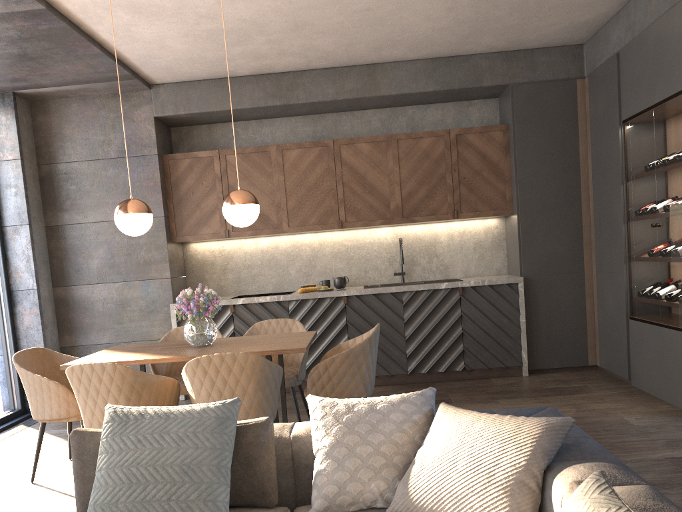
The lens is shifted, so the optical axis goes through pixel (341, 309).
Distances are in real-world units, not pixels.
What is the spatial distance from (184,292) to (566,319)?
3.69 meters

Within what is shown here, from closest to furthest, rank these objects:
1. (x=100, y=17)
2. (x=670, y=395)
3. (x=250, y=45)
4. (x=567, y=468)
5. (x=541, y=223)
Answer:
1. (x=567, y=468)
2. (x=100, y=17)
3. (x=670, y=395)
4. (x=250, y=45)
5. (x=541, y=223)

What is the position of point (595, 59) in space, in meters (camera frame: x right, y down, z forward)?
(2.26, -2.23, 5.23)

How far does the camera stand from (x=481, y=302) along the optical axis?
5.61 m

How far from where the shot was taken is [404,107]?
6.02 m

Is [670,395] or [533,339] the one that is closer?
[670,395]

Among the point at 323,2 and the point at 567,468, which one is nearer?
the point at 567,468

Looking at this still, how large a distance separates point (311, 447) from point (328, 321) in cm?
340

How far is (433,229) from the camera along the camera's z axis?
6.13 metres

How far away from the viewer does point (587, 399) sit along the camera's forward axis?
15.3 feet

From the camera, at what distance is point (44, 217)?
5777 mm

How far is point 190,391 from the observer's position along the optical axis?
10.3 ft

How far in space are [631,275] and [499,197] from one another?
1.47 metres

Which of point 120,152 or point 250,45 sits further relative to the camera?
point 120,152

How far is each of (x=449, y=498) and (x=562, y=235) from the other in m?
4.33

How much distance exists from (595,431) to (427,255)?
2759 mm

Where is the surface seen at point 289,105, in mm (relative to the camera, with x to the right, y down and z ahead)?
(-495, -1958, 5641)

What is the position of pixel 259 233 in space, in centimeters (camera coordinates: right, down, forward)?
(-81, -76, 585)

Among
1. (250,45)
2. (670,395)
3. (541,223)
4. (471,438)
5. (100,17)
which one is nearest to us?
(471,438)

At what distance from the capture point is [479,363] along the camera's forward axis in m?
5.65

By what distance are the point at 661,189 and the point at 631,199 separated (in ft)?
1.56

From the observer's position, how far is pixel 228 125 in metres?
6.11

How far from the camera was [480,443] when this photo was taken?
1.91 metres
